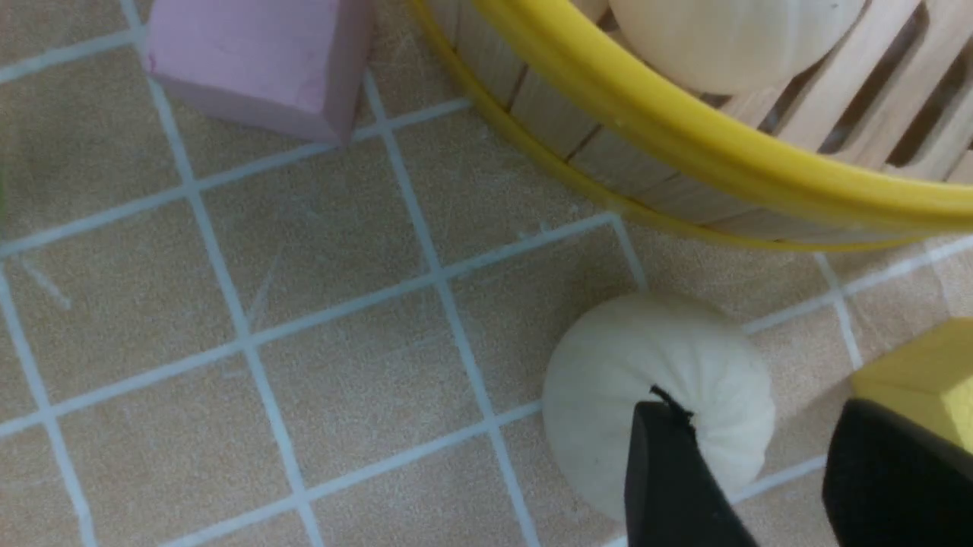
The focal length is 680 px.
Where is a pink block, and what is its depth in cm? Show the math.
Position in the image: (251, 61)
Edge pixels: (146, 39), (362, 74)
Size in pixels = sqrt((362 - 146)**2 + (74 - 39)**2) = 219 px
Real size ~ 4.5 cm
Depth = focal length * real size / size in pixels = 680 * 4.5 / 219 = 14.0 cm
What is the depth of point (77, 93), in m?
0.161
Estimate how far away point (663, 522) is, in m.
0.083
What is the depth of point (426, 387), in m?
0.165
